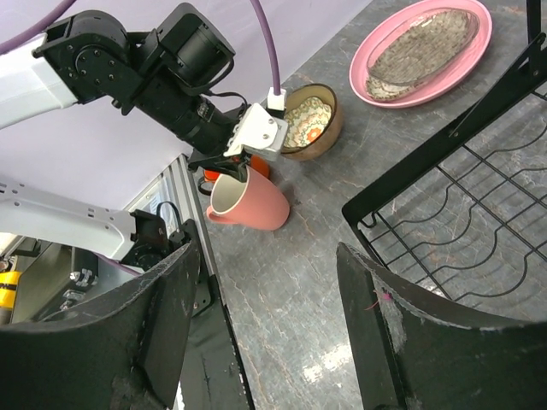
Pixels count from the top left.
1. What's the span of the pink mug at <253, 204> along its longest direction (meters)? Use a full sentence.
End to end, the pink mug at <253, 204> spans about 0.119 m.
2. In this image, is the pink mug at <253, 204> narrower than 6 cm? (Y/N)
N
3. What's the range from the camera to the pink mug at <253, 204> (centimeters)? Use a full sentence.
The range from the camera to the pink mug at <253, 204> is 46.9 cm.
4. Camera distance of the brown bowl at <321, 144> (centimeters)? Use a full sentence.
Looking through the camera, the brown bowl at <321, 144> is about 50.1 cm away.
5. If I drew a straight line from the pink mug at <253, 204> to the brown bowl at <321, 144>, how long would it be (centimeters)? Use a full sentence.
The segment joining the pink mug at <253, 204> and the brown bowl at <321, 144> has a length of 13.9 cm.
